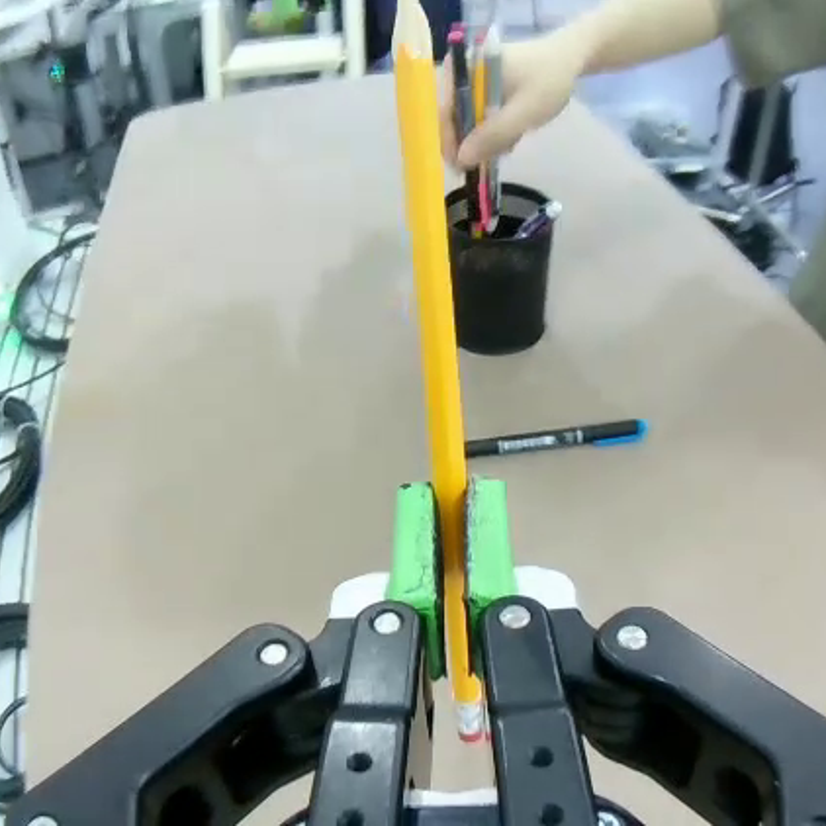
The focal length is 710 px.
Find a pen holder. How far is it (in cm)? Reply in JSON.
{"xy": [498, 269], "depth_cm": 46.6}
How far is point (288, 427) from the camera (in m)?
0.459
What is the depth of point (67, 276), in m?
0.828
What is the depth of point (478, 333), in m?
0.505
